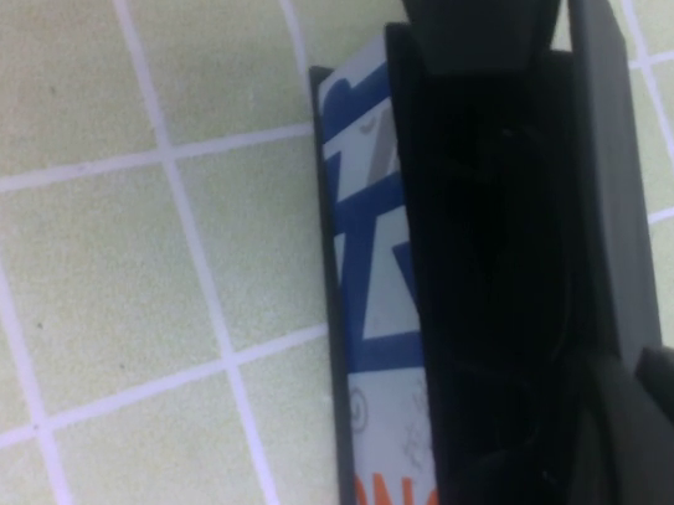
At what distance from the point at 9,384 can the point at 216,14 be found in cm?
9.7

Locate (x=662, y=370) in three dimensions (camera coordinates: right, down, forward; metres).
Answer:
(0.045, 0.016, 0.103)

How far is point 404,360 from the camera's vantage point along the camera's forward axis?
5.94 inches

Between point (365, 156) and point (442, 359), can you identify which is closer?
point (442, 359)

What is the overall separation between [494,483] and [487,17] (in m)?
0.08

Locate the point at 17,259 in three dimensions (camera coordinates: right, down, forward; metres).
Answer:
(-0.064, 0.002, 0.153)

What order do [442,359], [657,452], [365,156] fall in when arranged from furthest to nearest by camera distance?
1. [365,156]
2. [442,359]
3. [657,452]

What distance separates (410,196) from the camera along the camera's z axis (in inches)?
5.96

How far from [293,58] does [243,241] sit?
0.05m

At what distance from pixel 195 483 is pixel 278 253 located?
5.5 cm

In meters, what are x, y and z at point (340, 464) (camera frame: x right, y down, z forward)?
(0.001, 0.049, 0.174)

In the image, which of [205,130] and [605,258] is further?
[205,130]

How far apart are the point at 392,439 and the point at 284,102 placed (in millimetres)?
86

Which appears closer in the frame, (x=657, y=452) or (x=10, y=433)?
(x=657, y=452)

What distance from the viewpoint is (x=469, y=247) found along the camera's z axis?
156mm

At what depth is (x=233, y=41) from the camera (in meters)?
0.18

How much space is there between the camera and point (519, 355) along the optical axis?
0.497 feet

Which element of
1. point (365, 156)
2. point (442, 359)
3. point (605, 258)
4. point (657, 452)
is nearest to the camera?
point (657, 452)

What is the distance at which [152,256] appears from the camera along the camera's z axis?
165mm

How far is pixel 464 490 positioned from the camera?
0.454 ft

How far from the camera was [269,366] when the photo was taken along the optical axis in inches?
6.77

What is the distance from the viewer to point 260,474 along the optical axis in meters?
0.17
